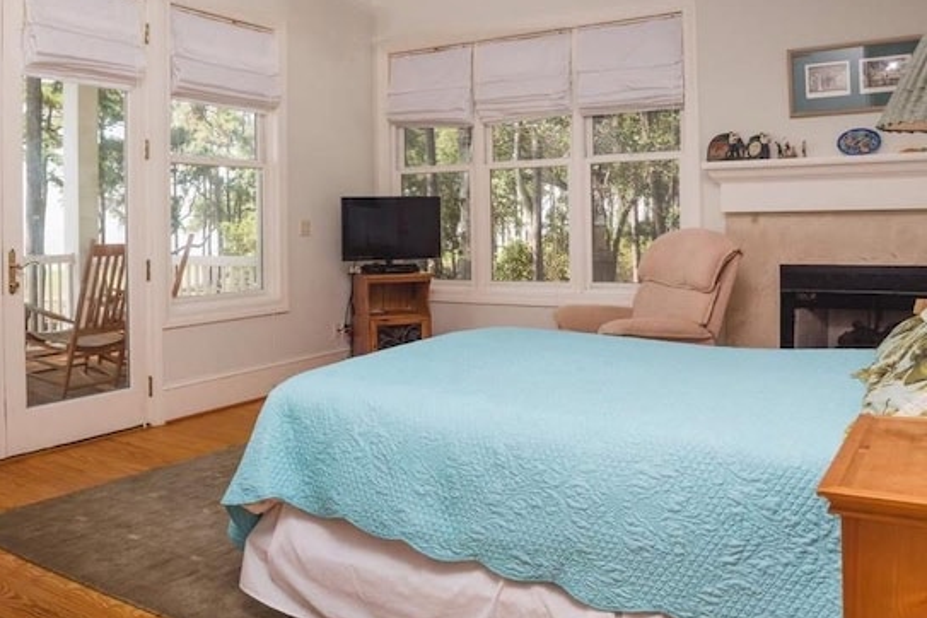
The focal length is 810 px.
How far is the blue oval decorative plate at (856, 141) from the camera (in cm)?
433.2
